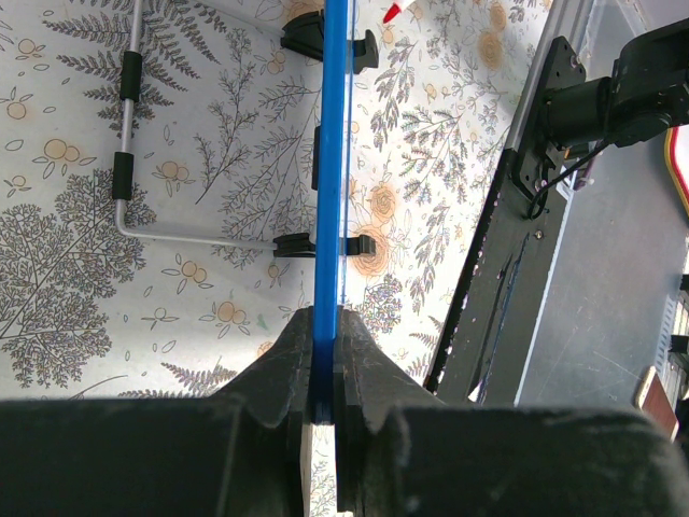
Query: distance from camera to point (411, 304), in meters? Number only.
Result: 0.40
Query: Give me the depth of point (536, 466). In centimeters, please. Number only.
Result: 3
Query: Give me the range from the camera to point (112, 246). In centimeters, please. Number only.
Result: 26
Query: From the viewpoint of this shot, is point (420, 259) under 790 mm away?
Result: Yes
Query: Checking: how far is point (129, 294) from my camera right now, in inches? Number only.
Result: 10
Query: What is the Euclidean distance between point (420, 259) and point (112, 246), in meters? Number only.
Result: 0.25
